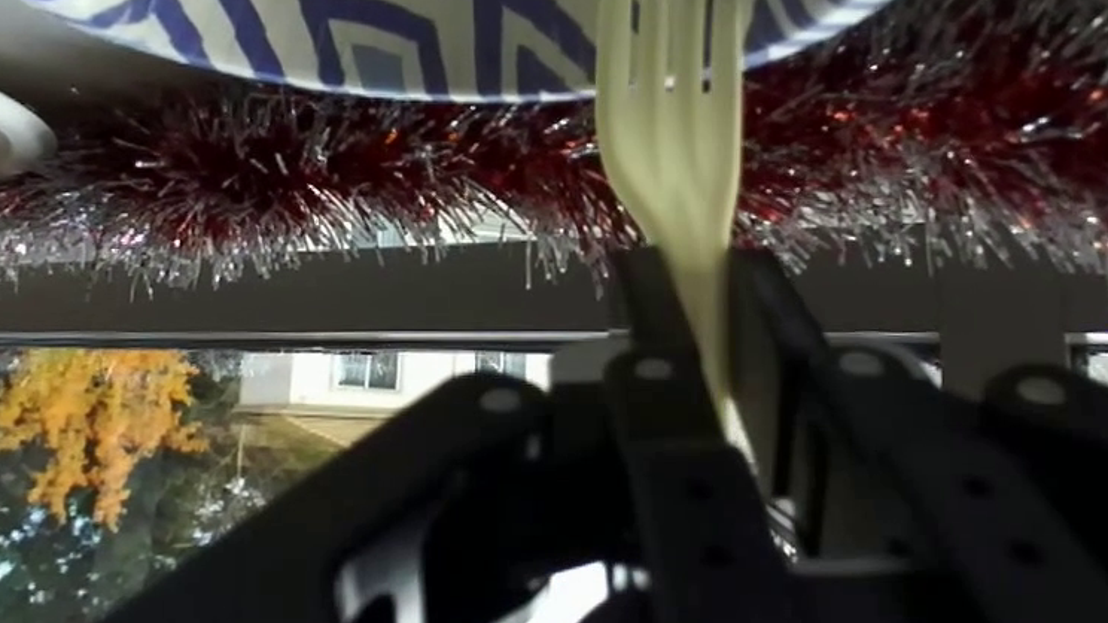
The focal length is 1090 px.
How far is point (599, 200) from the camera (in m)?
0.29
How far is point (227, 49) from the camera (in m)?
0.21
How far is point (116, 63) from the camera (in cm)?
32.1
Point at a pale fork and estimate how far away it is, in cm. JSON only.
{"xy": [672, 133], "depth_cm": 17.0}
